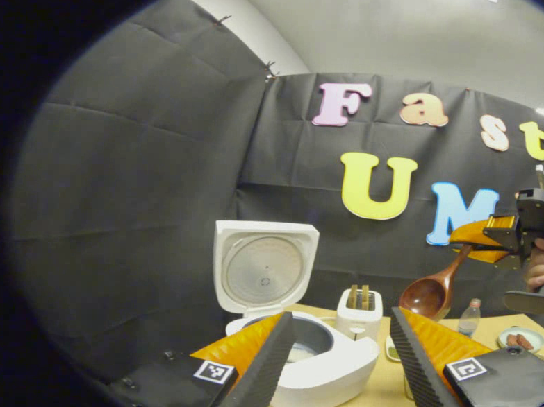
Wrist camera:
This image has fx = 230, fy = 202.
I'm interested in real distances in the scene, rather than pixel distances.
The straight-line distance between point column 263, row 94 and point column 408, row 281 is 57 in.
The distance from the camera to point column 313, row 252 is 22 in.
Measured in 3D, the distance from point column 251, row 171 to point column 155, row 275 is 29 in.
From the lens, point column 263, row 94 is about 49 in away.
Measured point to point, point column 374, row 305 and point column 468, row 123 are 43 in apart.
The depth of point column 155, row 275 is 31 in.
